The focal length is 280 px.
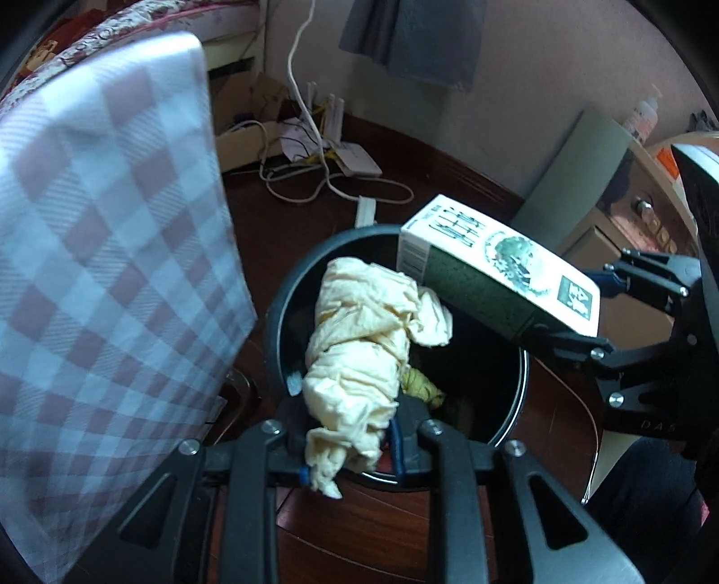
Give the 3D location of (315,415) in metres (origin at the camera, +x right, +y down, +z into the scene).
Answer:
(-0.010, 0.032, 0.077)

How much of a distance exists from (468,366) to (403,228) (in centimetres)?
20.7

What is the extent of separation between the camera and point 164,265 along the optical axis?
9.7 cm

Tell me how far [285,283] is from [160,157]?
0.526ft

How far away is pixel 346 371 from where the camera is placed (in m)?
0.08

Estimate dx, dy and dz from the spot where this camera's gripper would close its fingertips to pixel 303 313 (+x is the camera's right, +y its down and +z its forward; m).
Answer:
(-0.044, -0.028, 0.126)

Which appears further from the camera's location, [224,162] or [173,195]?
[224,162]

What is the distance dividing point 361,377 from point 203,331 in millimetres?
119

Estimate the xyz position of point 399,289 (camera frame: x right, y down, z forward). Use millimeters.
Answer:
(21, -7, 117)

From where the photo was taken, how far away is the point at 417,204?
0.64 m

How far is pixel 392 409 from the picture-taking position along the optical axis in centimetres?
8.3

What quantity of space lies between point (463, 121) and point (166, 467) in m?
0.80

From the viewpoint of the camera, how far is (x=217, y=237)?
12.4 centimetres

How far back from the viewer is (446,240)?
0.445 feet

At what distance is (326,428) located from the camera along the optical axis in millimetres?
74

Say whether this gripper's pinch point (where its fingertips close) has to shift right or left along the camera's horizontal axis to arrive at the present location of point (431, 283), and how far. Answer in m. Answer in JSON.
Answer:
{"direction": "right", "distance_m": 0.046}

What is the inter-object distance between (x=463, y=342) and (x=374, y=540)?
339 millimetres

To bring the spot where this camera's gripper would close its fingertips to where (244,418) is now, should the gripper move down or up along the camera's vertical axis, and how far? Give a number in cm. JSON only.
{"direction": "down", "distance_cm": 13.3}

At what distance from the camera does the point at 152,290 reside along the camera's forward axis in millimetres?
96

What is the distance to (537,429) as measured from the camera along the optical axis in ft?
1.35

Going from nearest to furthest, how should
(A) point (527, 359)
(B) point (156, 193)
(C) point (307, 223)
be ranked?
(B) point (156, 193)
(A) point (527, 359)
(C) point (307, 223)

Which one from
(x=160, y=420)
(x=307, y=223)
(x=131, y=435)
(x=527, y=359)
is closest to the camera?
(x=131, y=435)

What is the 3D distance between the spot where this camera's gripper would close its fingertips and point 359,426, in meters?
0.06

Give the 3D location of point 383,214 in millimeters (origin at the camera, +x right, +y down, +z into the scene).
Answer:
(77, -211, 603)

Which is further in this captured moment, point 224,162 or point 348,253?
point 224,162

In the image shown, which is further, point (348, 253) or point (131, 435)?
point (348, 253)

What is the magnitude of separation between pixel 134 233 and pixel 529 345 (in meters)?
0.19
